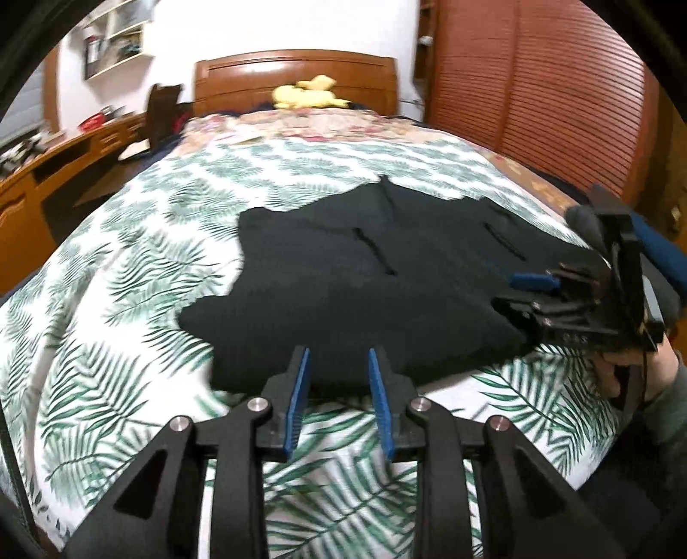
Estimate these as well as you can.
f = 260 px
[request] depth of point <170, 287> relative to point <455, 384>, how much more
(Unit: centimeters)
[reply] Around 7.7 cm deeper.
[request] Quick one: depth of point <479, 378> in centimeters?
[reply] Approximately 18.0 cm.
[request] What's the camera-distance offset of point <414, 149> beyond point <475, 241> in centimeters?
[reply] by 47.5 cm
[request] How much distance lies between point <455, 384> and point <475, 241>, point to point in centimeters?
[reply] Around 22.7 cm.
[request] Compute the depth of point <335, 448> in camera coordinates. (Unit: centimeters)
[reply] 13.7 cm, roughly.
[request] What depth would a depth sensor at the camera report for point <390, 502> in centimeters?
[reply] 11.1 cm from the camera.
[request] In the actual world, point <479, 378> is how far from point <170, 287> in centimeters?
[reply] Roughly 32.0 cm.
